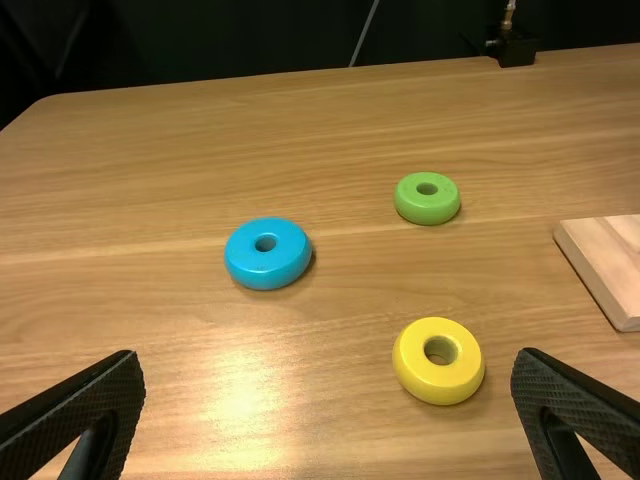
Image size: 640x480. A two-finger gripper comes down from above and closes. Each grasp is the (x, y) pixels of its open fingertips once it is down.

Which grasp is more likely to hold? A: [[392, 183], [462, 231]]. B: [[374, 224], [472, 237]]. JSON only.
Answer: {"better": "A", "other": "slips"}

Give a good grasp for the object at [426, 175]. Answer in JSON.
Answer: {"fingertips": [[380, 199], [472, 209]]}

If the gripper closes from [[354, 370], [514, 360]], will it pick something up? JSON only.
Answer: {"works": true}

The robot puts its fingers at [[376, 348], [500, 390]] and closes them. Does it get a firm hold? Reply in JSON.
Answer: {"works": true}

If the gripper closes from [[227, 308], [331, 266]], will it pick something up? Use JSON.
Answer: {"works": false, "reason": "slips"}

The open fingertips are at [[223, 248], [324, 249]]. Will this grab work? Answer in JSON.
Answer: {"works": true}

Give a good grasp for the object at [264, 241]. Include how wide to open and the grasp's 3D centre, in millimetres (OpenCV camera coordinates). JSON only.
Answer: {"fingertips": [[213, 273], [323, 246]], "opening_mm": 83, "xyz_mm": [-40, 16, 288]}

